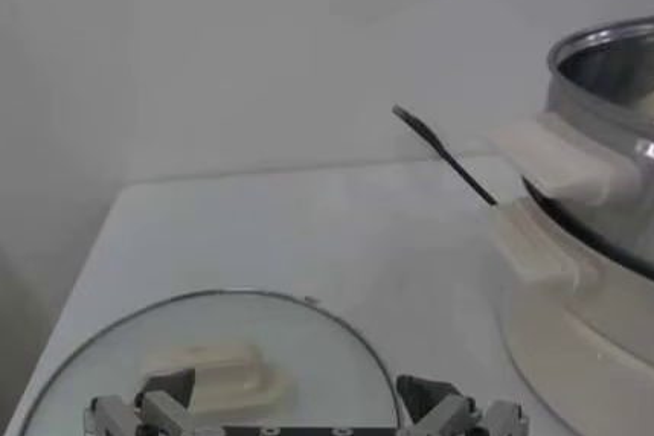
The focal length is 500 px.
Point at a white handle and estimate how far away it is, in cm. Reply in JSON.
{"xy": [578, 173], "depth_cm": 25.3}
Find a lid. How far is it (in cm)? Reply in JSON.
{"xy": [340, 397], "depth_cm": 38.3}
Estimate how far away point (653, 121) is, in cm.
23.6
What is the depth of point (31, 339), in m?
0.847
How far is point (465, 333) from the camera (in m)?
0.433
